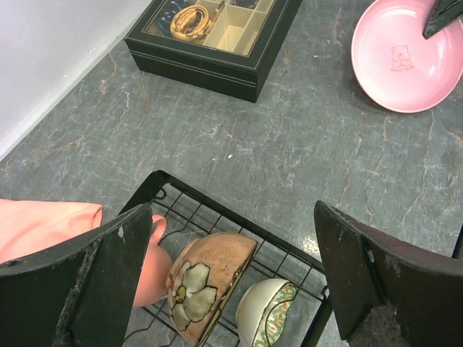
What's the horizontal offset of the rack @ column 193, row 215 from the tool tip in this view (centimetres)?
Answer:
Left 6.0 centimetres
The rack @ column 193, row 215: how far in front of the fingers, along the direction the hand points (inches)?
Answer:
5.5 inches
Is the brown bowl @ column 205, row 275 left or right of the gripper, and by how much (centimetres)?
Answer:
Left 2.7 centimetres
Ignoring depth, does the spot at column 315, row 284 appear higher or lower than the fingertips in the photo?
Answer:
Lower
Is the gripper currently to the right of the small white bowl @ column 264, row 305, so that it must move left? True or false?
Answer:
False
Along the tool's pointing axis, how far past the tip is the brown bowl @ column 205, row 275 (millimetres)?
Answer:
18 millimetres
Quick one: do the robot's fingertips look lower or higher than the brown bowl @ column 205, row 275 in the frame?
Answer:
Higher
